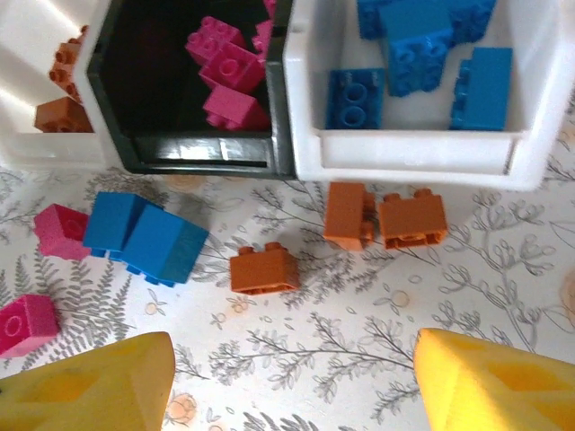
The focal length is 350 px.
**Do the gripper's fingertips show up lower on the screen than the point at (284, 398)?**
No.

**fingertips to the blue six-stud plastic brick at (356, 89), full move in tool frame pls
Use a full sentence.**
From the current fingertip position, the blue six-stud plastic brick at (356, 89) is reached by moving 4.0 cm right, 5.1 cm up and 15.5 cm forward.

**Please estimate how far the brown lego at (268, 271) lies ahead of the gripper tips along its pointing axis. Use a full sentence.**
To be level with the brown lego at (268, 271), the gripper must still advance 8.7 cm.

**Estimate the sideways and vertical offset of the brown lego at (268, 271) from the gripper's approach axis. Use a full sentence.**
To line the gripper up with the brown lego at (268, 271) in its own frame, it should move 1.2 cm left and 3.4 cm down.

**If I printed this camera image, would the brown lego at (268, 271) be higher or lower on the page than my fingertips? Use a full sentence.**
The brown lego at (268, 271) is higher in the camera image.

